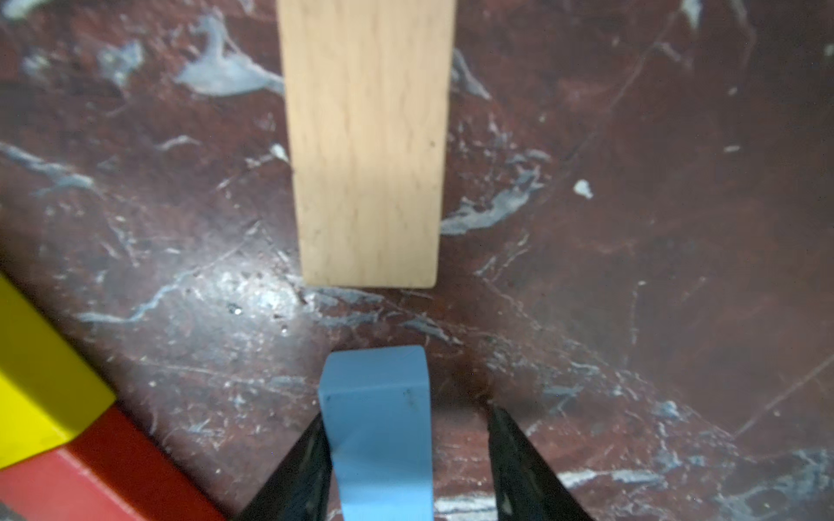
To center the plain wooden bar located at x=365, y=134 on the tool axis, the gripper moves one centimetre left and eight centimetres up.
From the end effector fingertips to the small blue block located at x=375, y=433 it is two centimetres.
